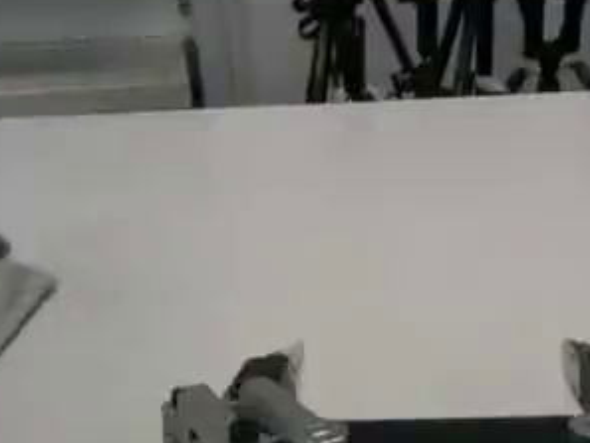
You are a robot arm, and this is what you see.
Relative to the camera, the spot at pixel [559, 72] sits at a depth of 132.6 cm.
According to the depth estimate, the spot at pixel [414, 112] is 65.9 cm from the camera.
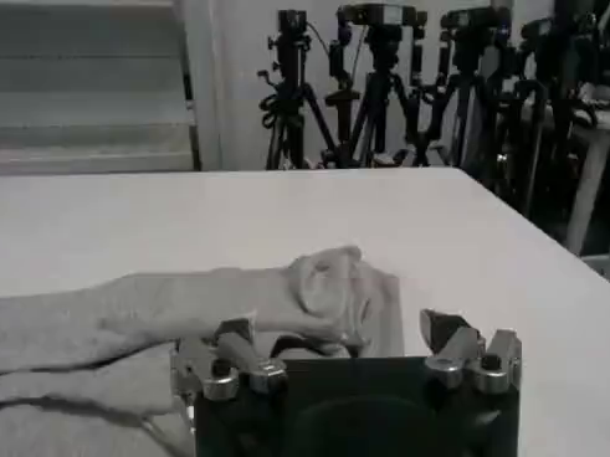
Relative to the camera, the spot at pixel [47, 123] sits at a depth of 136.2 cm.
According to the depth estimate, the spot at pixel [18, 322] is 31.9 cm from the camera.
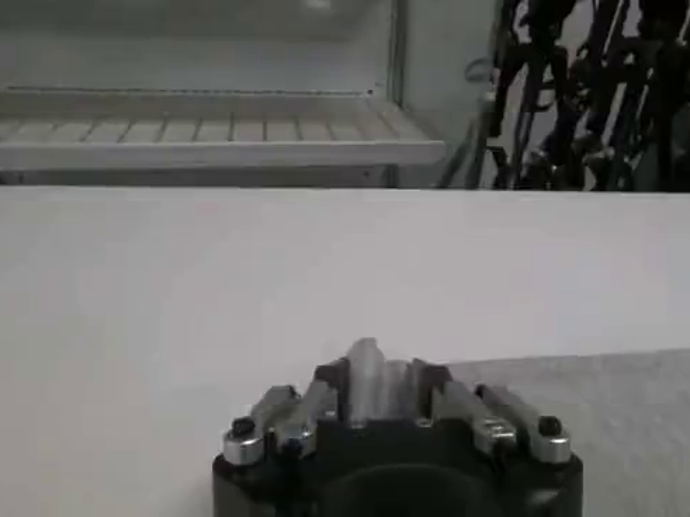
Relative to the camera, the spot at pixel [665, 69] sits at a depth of 98.9 cm.
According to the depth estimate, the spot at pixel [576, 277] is 32.9 cm from the camera.
